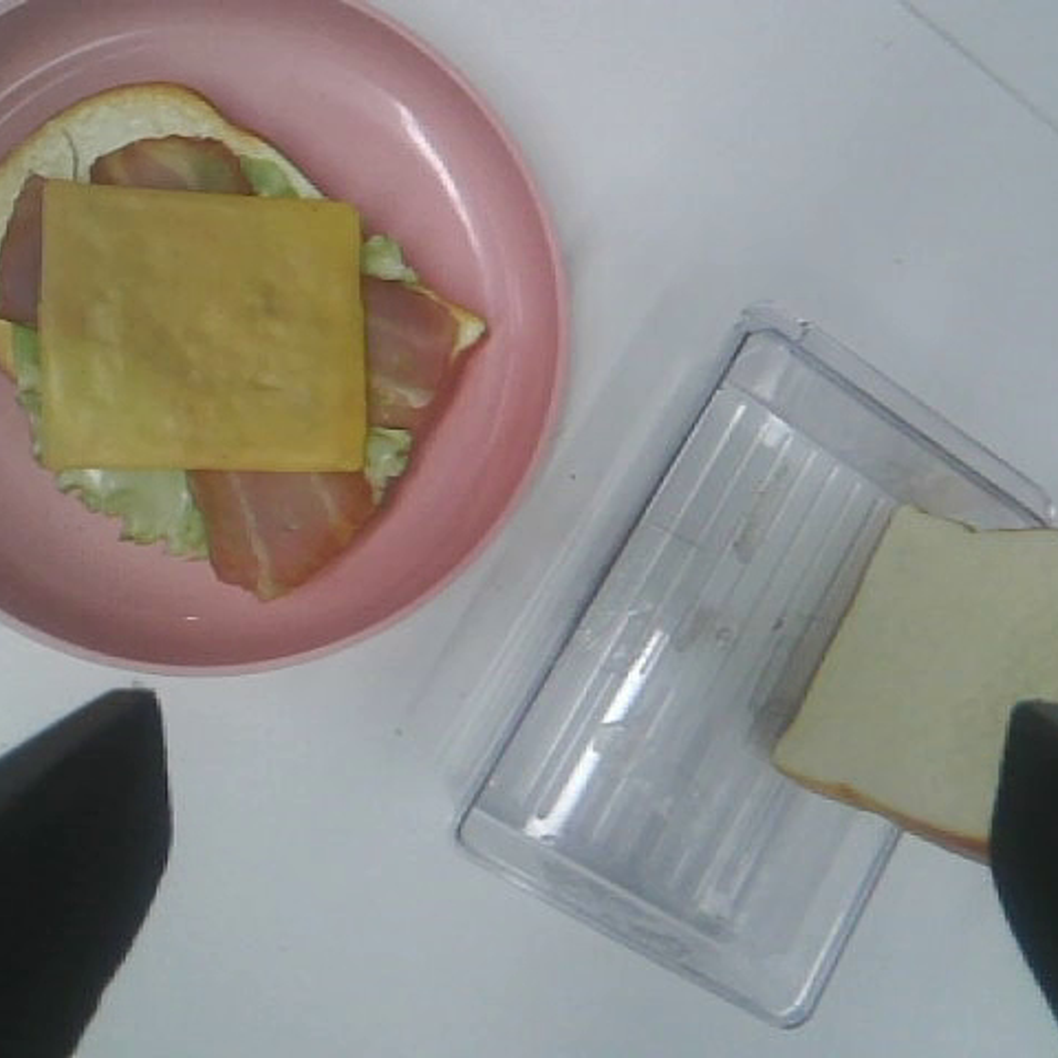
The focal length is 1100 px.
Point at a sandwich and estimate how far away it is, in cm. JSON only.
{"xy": [232, 362], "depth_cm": 31.7}
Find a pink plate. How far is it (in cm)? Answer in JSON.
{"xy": [325, 78], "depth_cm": 34.9}
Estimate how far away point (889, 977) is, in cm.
41.2
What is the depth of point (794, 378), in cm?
38.2
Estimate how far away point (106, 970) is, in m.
0.11
